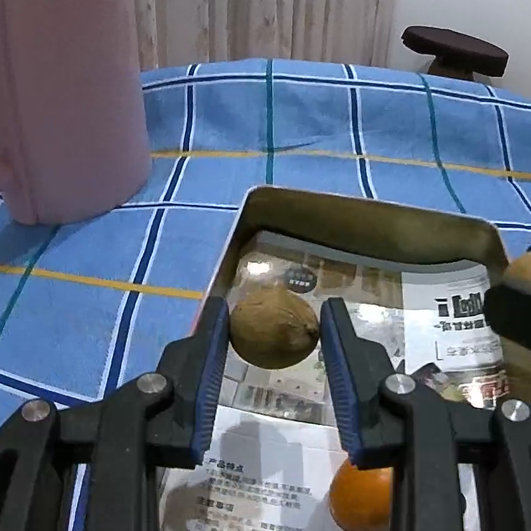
**Suppose you list the objects from nearest to farthest relative to the camera. Is the orange at (360, 499) listed earlier than the tall pink jug?**
yes

**Discarding the one that sits higher in the picture, which of the orange at (360, 499) or the brown kiwi is kept?**
the orange

**If the arm picks up the tall pink jug and sets it down on the brown kiwi, is its sideways motion in the image leftward?**
no

**If a card slides sideways across the lens and the tall pink jug is still visible after the orange at (360, 499) is hidden, which side did the card come from, left or right?**
right

**In a depth visualization where nearer surfaces are drawn brighter, which would appear darker, the tall pink jug or the orange at (360, 499)?**
the tall pink jug

**After a 90-degree clockwise rotation of the image, is the brown kiwi positioned below or above the orange at (360, 499)?**
above

